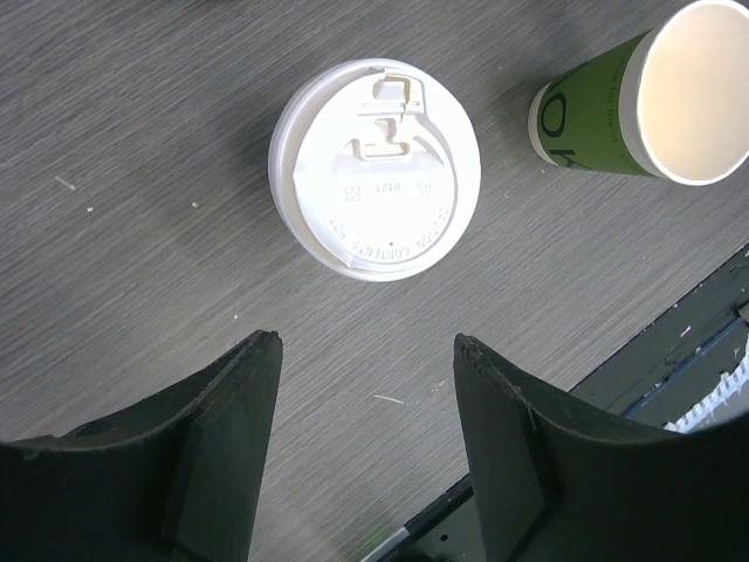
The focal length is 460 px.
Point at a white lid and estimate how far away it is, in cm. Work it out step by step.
Position in the image: (375, 168)
Opposite edges: (297, 91), (453, 246)
Span in the image = sqrt((453 - 297)^2 + (246 - 91)^2) = 220 px
Physical span: about 8.9 cm
Depth = focal length * physical span / span in the image = 460 * 8.9 / 220 = 18.6 cm
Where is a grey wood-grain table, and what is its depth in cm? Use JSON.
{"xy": [141, 176], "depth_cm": 26.0}
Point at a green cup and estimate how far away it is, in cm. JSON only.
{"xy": [609, 111], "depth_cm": 23.7}
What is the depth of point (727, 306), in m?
0.417
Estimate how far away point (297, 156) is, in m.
0.168
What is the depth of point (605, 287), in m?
0.373
